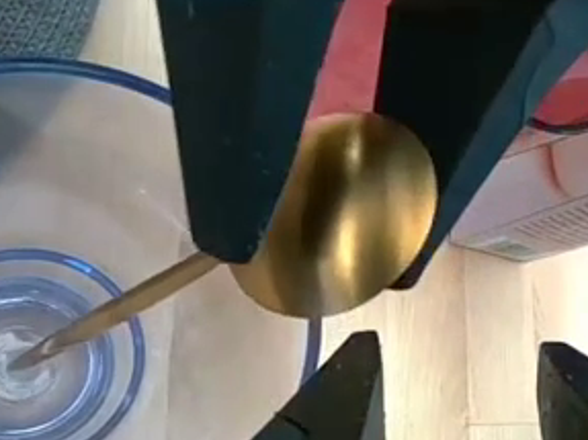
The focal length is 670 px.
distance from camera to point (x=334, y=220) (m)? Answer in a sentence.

The distance from the camera to point (x=334, y=220) comes out to 0.101 meters.

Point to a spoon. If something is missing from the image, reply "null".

(x=273, y=240)

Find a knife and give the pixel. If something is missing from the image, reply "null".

null

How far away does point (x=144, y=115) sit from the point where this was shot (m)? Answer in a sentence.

Seen from the camera, point (x=144, y=115) lies at a depth of 0.279 meters.

